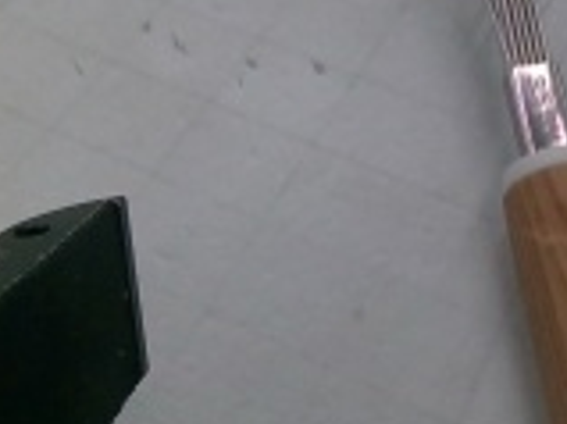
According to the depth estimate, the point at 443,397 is 127 mm from the camera.
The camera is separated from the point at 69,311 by 82 mm.
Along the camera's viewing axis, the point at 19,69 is 172 mm out.
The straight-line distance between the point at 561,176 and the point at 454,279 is 27 mm.
